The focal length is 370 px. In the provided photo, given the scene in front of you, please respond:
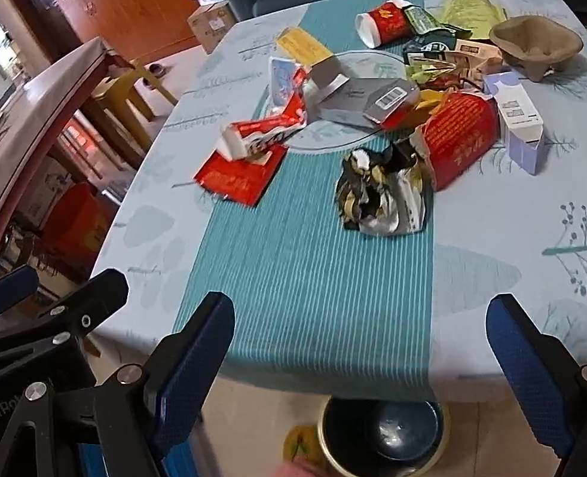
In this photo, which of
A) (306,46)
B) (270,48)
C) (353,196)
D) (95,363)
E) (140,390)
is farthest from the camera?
(95,363)

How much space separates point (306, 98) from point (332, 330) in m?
0.251

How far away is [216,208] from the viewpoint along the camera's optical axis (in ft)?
1.288

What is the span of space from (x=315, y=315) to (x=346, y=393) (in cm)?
7.8

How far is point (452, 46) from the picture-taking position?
1.150 ft

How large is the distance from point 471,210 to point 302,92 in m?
0.215

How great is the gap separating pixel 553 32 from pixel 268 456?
3.466ft

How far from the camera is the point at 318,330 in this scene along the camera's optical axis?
27.7 cm

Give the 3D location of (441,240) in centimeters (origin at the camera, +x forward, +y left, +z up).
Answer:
(27.4, -11.6, -0.3)

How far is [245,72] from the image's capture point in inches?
21.48

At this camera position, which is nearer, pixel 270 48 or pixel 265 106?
pixel 265 106

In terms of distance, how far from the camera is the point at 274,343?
11.20 inches

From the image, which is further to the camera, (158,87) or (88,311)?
(158,87)

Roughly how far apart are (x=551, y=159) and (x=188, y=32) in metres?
2.776

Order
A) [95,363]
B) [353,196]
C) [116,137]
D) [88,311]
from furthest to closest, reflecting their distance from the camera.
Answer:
[116,137] > [95,363] > [353,196] > [88,311]

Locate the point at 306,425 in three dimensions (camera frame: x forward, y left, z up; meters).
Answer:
(0.857, -0.015, -0.481)

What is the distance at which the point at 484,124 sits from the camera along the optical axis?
0.908ft

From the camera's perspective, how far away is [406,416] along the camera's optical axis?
2.539ft

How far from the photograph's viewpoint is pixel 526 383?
7.9 centimetres

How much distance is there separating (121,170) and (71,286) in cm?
73.4

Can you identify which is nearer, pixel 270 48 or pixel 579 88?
pixel 579 88

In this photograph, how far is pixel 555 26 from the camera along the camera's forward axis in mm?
295

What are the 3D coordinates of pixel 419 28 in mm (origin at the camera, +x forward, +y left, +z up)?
(381, -148, 259)
